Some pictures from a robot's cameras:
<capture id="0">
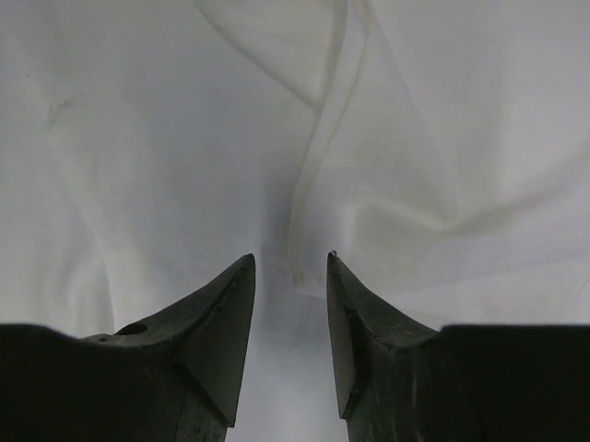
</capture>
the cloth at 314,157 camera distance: 15.5 centimetres
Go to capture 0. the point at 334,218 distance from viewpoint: 16.6 centimetres
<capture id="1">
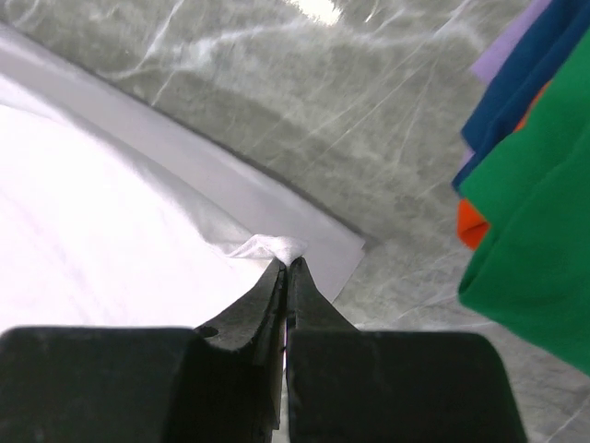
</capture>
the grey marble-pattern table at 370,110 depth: 19.7 centimetres
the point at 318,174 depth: 21.8 centimetres
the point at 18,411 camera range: 3.0 centimetres
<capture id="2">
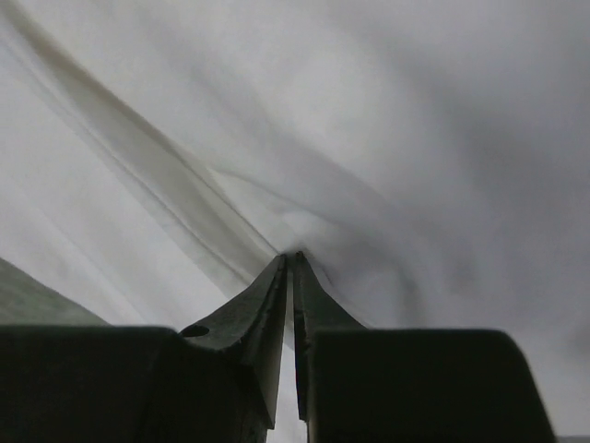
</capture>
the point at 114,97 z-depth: 12.5 centimetres
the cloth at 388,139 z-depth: 10.9 centimetres
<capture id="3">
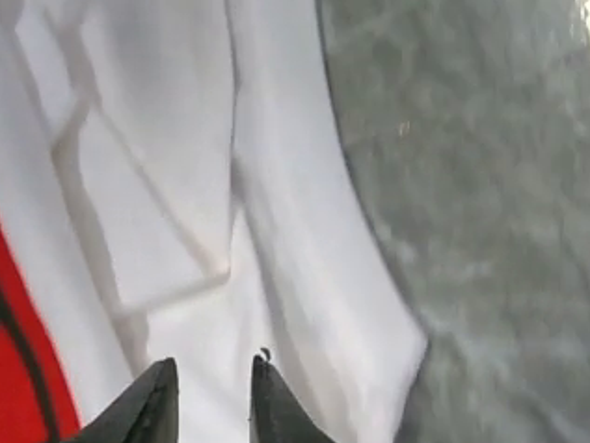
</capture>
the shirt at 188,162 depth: 28.4 centimetres
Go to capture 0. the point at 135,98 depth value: 14.1 centimetres
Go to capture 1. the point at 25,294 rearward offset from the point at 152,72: 12.2 centimetres
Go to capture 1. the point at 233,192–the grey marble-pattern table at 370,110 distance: 10.1 centimetres
